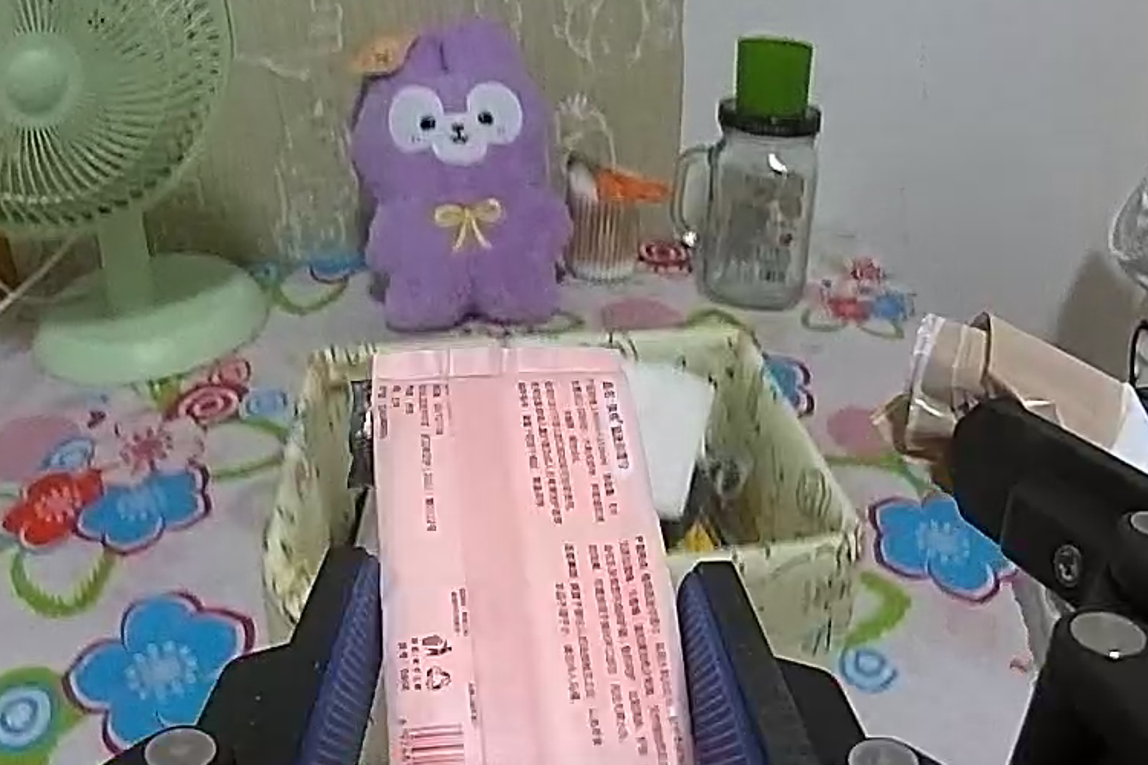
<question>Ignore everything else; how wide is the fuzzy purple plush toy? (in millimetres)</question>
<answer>125 mm</answer>
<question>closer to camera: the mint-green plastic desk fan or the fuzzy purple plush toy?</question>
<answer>The mint-green plastic desk fan</answer>
